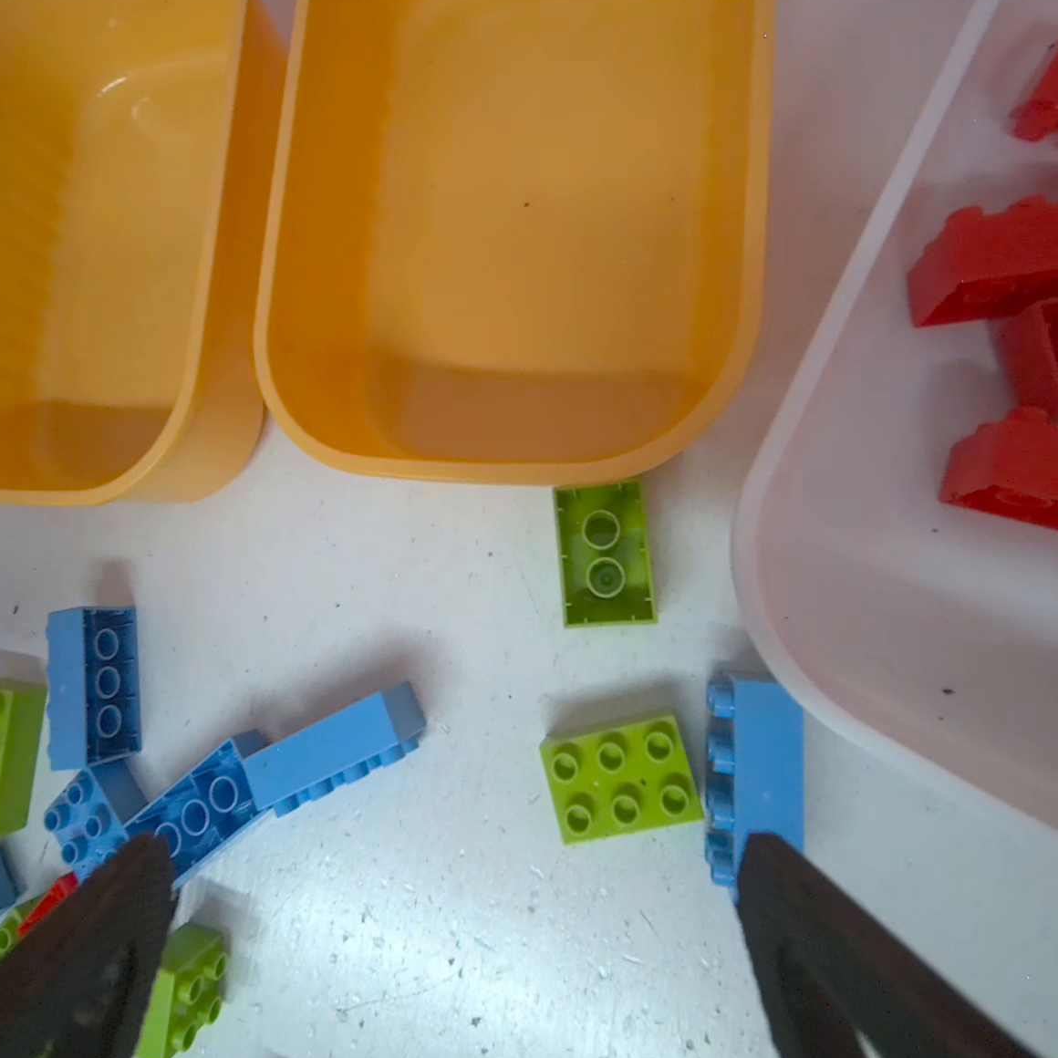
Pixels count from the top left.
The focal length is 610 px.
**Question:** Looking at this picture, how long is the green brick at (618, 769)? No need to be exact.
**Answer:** 5 cm or so.

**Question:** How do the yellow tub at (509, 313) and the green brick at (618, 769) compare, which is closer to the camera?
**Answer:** The closer one is the green brick.

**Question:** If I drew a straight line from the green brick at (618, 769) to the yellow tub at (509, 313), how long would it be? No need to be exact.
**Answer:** About 17 cm.

